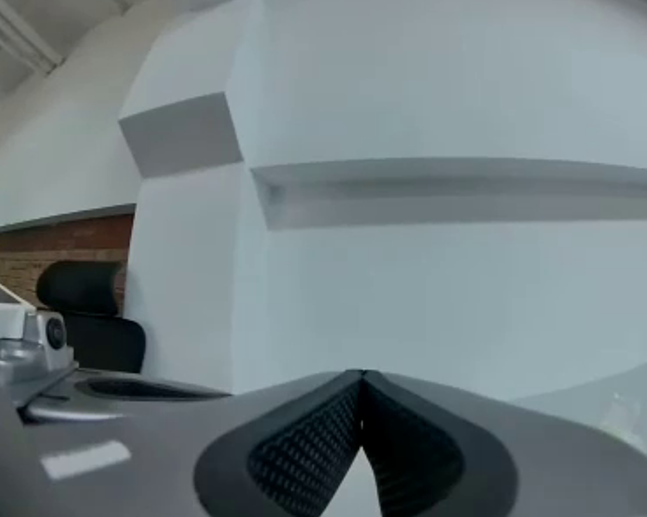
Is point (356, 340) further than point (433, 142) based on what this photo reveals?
Yes

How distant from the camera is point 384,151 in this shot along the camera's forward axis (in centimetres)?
70.6

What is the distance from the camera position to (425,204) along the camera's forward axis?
811 mm

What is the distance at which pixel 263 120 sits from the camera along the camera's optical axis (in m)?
0.818

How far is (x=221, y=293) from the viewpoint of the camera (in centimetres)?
70.8

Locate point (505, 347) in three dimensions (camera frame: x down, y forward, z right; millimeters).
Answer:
(290, 681, 553)

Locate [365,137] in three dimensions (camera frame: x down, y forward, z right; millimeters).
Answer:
(-356, 727, 116)

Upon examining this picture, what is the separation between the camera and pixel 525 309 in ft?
2.243

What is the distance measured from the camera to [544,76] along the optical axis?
0.630 m

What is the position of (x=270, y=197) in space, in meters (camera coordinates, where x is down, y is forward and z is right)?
(-0.215, 0.931, -0.189)

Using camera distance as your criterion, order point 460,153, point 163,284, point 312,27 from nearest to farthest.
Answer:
point 460,153
point 163,284
point 312,27

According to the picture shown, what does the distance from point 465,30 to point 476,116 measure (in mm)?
469

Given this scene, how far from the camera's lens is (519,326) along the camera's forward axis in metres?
0.679

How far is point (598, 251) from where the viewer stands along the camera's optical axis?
63.9 centimetres

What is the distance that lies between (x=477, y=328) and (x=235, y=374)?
706 millimetres

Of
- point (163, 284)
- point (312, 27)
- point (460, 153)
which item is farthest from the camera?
point (312, 27)

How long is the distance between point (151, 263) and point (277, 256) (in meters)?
0.398

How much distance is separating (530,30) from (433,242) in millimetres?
1045

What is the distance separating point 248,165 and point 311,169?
193 millimetres

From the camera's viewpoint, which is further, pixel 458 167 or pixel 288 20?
pixel 288 20

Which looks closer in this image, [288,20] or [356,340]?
[356,340]

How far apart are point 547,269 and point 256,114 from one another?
1099 mm

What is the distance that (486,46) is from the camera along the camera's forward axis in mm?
701
